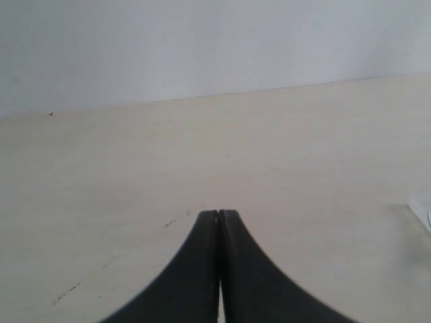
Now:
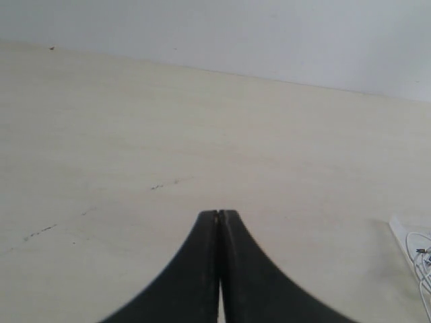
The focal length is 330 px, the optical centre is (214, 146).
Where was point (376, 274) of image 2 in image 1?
[404, 261]
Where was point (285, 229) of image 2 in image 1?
[303, 235]
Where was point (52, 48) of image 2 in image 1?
[51, 114]
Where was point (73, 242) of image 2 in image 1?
[99, 296]
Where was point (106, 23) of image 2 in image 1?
[94, 77]
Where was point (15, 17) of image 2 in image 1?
[11, 93]
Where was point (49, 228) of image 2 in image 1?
[74, 287]
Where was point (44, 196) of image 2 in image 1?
[64, 257]
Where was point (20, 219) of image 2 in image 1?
[46, 284]
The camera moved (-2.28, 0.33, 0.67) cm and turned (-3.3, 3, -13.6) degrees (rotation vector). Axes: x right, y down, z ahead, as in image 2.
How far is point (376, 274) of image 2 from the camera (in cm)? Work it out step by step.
In image 1: (404, 261)
Lens distortion: small
Without the rotation = (404, 261) rotated by (3.3, -3, 13.6) degrees = (350, 275)
Shift in x = 350 - 376 = -26 px
Pixels from centre = 350 - 214 = 136 px
Depth = (focal length * move right - pixels from centre * move ahead) / shift = (330 * (-2.28) - 136 * 0.67) / (-26) = (-752.4 - 91.12) / (-26) = -843.52 / (-26) = 32.4 cm
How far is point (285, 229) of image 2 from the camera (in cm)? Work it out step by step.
In image 1: (303, 235)
Lens distortion: small
Without the rotation = (303, 235) rotated by (3.3, -3, 13.6) degrees = (263, 230)
Shift in x = 263 - 285 = -22 px
Pixels from centre = 263 - 214 = 49 px
Depth = (focal length * move right - pixels from centre * move ahead) / shift = (330 * (-2.28) - 49 * 0.67) / (-22) = (-752.4 - 32.83) / (-22) = -785.23 / (-22) = 35.7 cm
